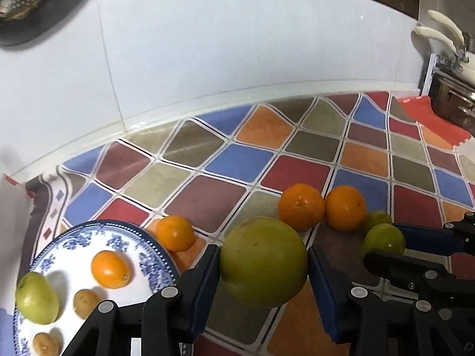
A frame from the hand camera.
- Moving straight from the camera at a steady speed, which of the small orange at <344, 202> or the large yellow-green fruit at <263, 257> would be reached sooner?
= the large yellow-green fruit
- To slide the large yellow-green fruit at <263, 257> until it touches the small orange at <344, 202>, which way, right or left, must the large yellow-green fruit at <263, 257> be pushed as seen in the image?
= right
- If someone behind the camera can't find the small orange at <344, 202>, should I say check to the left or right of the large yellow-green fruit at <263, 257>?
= right
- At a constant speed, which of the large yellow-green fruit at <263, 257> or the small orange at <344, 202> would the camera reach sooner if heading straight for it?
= the large yellow-green fruit
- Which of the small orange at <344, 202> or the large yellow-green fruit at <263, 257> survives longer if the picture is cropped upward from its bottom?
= the small orange
